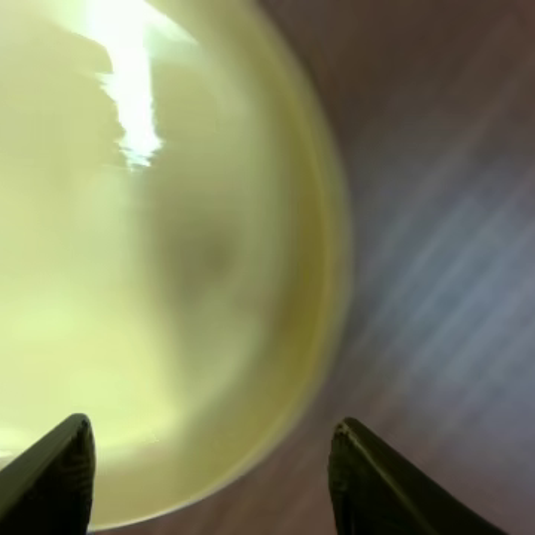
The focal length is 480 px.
For alignment with the plate at (36, 208), the direction of travel is left.
Only counting the approach direction, the plate at (36, 208) is forward of the fingertip plane by 5.6 cm.
In gripper coordinates, the vertical delta from the gripper's pointing axis to the plate at (36, 208) is 3.0 cm up.
